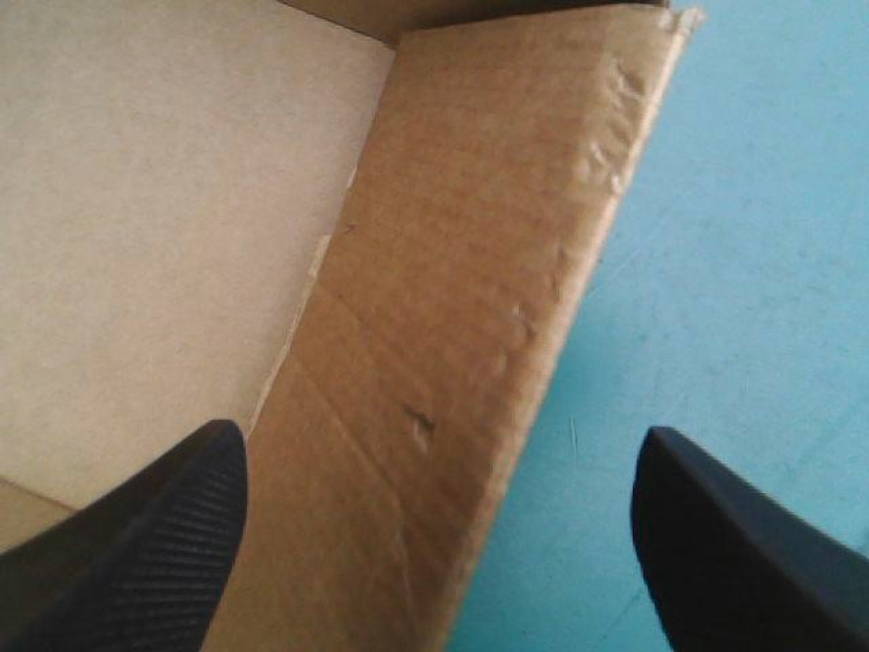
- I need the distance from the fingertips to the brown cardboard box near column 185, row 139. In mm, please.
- 148 millimetres
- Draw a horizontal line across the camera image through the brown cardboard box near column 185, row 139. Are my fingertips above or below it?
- below
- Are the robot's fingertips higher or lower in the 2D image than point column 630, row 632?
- higher
